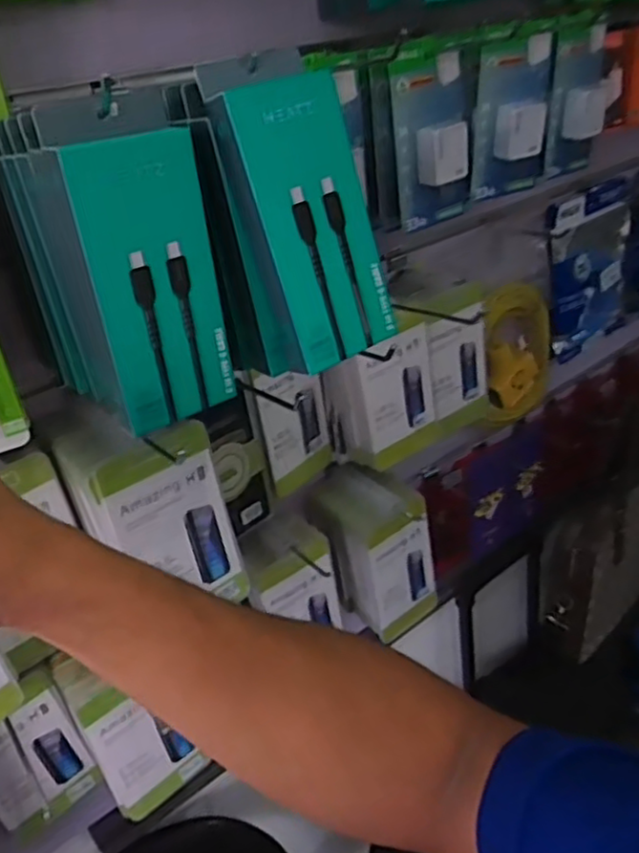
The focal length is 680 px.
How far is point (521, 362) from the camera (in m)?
0.899
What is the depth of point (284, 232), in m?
0.376
